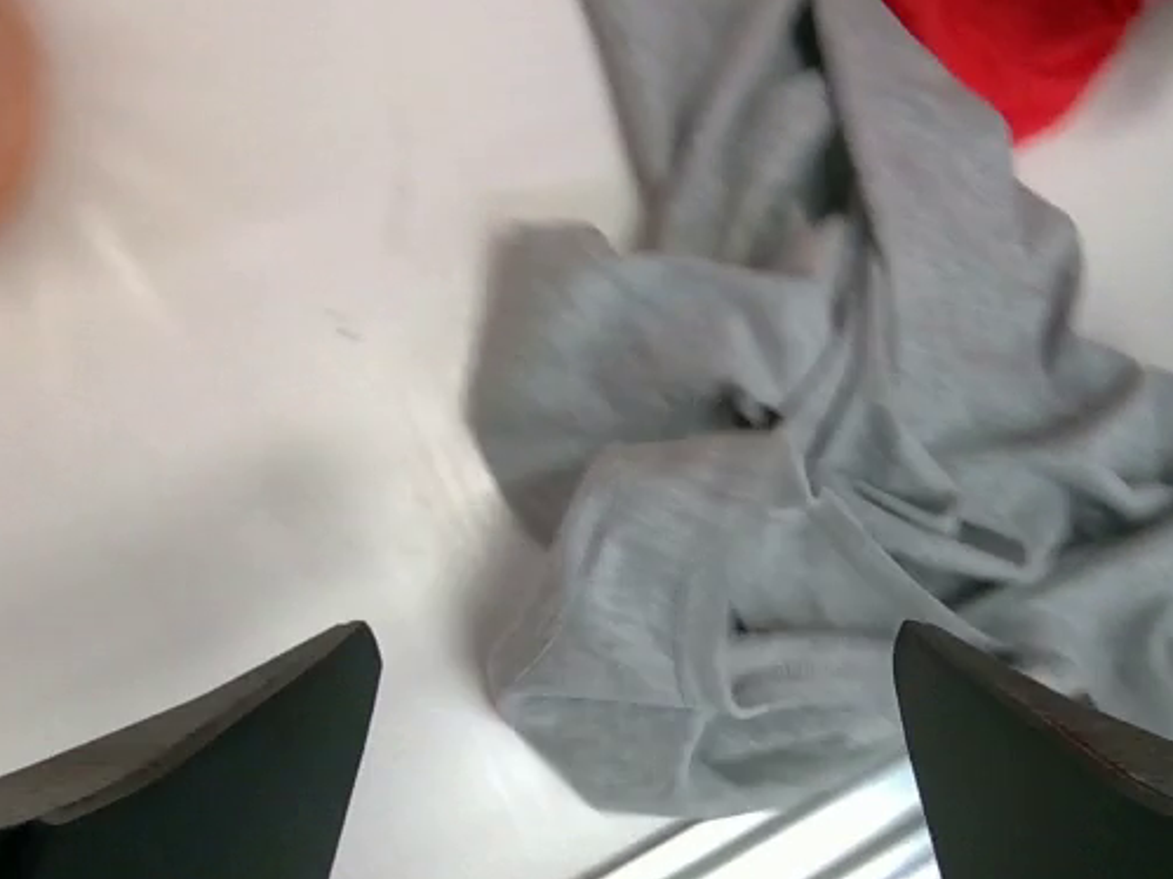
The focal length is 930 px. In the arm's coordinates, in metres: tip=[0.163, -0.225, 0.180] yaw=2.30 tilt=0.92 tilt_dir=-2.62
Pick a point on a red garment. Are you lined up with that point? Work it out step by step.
Red garment: pixel (1026, 31)
Spot straight below the gripper: (504, 594)
Offset right in the image ≈ 0.201 m
Offset up in the image ≈ 0.219 m
Image right, in the arm's axes = (cos(yaw), sin(yaw)) = (cos(2.30), sin(2.30)) = (-0.666, 0.746)
Image up, in the arm's axes = (-sin(yaw), cos(yaw)) = (-0.746, -0.666)
Move = offset right × image right + offset up × image up = 0.201 × (-0.666, 0.746) + 0.219 × (-0.746, -0.666) = (-0.297, 0.004) m
New position = tip + move = (0.163, -0.225) + (-0.297, 0.004) = (-0.134, -0.221) m
Length of the move = √((-0.297)² + 0.004²) = 0.297 m
Lined up (within 0.02 m)? 0.297 ≥ 0.02, so no
